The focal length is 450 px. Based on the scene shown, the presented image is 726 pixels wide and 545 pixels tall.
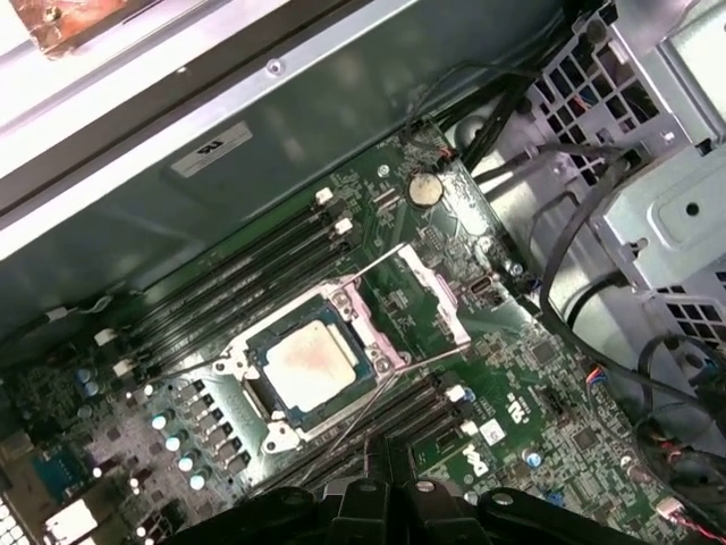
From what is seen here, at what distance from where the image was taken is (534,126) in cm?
29.9

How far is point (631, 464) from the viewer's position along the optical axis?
0.899 feet

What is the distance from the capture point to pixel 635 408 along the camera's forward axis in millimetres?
284

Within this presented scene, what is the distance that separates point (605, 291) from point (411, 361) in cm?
13.7

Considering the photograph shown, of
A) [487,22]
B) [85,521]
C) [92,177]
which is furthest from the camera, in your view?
[85,521]

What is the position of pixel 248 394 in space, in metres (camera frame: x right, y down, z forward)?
(-0.066, 0.068, 0.263)

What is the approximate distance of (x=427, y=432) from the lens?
0.265 meters

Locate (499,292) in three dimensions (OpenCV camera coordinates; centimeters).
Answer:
(8.4, 0.8, 27.3)

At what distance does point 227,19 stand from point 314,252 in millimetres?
169

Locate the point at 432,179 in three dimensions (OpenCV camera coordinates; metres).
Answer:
(0.043, -0.059, 0.271)

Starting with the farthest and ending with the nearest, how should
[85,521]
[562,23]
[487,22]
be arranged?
[562,23], [85,521], [487,22]

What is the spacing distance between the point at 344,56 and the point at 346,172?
14.3 centimetres

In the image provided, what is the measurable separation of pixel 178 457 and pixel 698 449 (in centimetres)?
31.0

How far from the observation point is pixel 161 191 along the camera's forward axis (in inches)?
6.63

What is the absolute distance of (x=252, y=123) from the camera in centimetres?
16.1

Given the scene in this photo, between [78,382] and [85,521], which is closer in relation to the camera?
[85,521]

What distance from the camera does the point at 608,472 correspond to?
10.79 inches

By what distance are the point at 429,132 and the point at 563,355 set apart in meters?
0.161

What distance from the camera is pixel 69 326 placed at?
0.824ft

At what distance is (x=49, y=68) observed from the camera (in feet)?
0.959

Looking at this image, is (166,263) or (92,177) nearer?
(92,177)

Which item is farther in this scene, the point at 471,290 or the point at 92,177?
the point at 471,290

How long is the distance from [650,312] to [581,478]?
0.380 feet
